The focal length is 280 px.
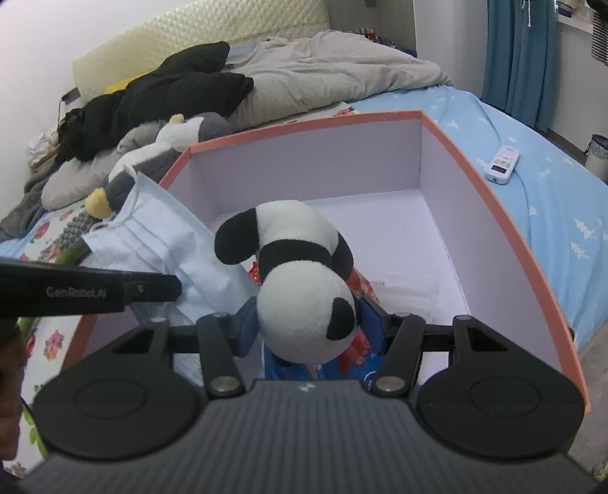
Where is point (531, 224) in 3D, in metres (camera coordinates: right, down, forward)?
(0.289, -0.014, 0.283)

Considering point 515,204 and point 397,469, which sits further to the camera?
point 515,204

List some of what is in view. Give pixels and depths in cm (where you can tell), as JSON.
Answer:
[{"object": "black-and-white panda plush", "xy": [300, 289], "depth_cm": 11.6}, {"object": "colourful packet", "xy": [357, 346]}, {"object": "grey quilt", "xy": [323, 76], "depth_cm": 66.4}, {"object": "white remote", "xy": [502, 163], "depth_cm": 37.8}, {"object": "box", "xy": [488, 234], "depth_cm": 18.4}, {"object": "mask", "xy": [152, 236], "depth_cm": 20.1}]

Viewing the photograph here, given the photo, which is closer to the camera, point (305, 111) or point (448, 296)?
point (448, 296)

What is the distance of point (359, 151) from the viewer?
339mm

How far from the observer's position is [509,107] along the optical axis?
160.7 centimetres

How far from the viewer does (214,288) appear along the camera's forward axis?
0.642 feet

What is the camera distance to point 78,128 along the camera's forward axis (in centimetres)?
55.3

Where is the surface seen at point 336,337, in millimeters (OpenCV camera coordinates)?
(11, 43, 113)

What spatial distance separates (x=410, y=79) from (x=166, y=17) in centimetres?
164.0

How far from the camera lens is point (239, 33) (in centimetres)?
144.3

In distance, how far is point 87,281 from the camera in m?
0.092

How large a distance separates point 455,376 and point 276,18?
2.012 m

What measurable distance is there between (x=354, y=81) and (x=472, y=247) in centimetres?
60.5

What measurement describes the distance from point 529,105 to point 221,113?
81.54 inches

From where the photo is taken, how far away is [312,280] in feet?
0.390

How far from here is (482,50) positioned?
149.6cm
